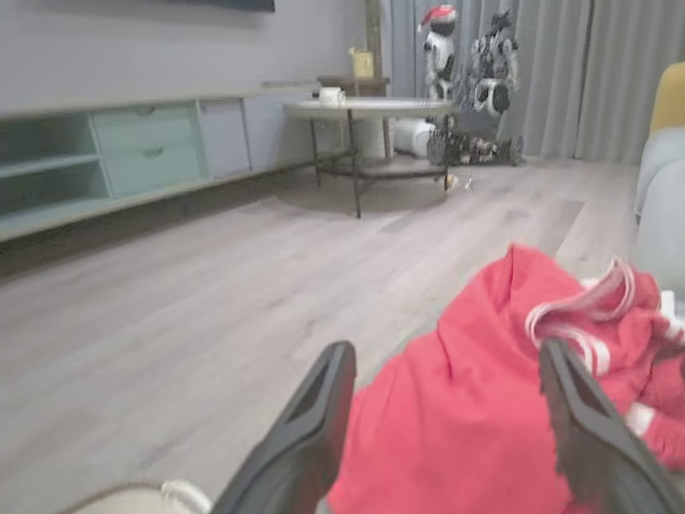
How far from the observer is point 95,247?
1992 millimetres

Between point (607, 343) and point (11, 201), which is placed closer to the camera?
point (607, 343)

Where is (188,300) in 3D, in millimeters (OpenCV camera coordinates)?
(-437, 131, 1486)

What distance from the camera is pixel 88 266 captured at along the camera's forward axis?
1.80m

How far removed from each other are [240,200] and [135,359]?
57.62 inches

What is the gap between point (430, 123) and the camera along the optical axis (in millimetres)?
3407

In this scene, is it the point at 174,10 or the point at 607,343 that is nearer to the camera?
the point at 607,343

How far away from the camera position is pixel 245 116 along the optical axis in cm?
237.7

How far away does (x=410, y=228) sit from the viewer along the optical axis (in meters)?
1.99

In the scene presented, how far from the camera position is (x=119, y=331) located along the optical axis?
4.366ft

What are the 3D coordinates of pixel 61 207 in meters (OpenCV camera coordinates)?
(-0.946, -0.161, 1.862)

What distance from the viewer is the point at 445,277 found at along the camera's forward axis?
1.50 m

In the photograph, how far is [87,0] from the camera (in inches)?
82.64

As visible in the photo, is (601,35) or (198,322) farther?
(601,35)

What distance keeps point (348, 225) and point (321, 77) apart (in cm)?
138.1

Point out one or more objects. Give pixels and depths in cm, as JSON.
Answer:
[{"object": "garment", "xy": [462, 428], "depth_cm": 25.3}]

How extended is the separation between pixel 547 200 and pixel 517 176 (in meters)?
0.61

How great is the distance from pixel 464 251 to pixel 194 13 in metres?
1.75
